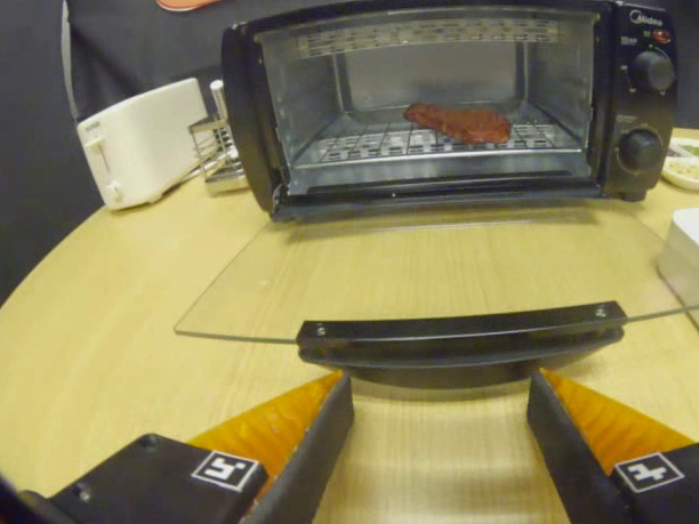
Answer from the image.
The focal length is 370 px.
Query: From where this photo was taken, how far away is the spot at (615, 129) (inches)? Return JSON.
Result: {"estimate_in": 7.9}
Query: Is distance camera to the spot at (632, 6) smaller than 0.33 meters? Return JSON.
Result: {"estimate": true}
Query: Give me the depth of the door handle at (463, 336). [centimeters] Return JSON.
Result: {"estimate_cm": 12.3}
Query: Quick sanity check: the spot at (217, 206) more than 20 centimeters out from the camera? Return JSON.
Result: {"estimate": true}
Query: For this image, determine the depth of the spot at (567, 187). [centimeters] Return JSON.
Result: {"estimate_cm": 24.0}
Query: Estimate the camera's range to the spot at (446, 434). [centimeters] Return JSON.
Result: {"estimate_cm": 13.8}
